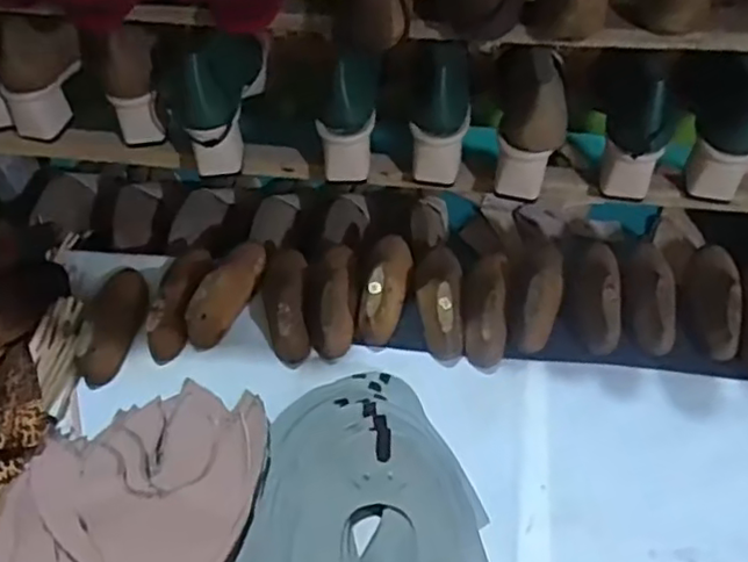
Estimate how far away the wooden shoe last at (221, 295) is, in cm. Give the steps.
Edges: (262, 243), (191, 344)
Actual span ≈ 13.4 cm
Span in the image = √((262 − 191)² + (344 − 243)²) = 123 px
Focal length ≈ 730 px
Depth = focal length × actual span / span in the image = 730 × 13.4 / 123 = 79.5 cm
